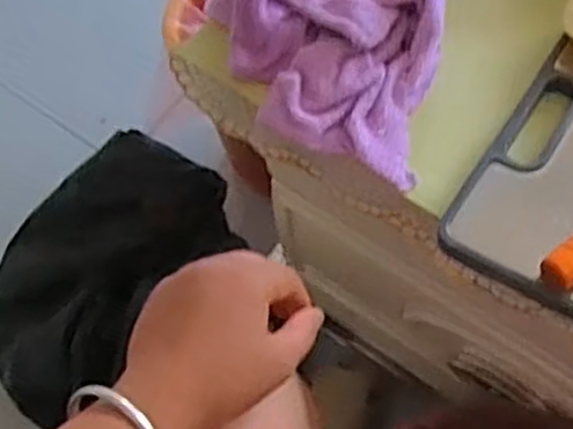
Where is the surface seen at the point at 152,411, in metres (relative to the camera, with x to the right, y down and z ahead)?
(-0.065, 0.097, 0.399)

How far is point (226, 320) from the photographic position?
418 mm

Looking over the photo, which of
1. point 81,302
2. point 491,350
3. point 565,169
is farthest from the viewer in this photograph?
point 81,302

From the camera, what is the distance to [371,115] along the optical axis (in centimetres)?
53.5

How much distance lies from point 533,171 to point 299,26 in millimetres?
204

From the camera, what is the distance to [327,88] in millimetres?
542

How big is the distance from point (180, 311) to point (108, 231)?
480mm

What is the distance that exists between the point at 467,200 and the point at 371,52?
0.135 m

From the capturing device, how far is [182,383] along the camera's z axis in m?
0.403

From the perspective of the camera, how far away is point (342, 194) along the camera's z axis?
22.72 inches

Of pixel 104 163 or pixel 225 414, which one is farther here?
pixel 104 163

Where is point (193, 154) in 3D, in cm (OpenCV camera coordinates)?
(-11.6, -7.8, 102.1)

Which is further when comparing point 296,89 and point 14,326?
point 14,326

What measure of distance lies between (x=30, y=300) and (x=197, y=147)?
10.51 inches

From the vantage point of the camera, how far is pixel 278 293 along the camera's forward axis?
44.9 cm

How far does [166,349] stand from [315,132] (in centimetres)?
18.9

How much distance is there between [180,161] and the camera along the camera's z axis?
2.789 feet

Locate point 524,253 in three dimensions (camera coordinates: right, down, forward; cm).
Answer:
(15.0, 2.5, 46.5)

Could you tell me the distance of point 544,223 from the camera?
47.9cm

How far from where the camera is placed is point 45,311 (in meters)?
0.934

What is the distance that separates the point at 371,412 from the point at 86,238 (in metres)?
0.371

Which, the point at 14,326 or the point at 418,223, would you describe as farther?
the point at 14,326

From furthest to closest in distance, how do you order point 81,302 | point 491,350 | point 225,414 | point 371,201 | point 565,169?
point 81,302
point 491,350
point 371,201
point 565,169
point 225,414
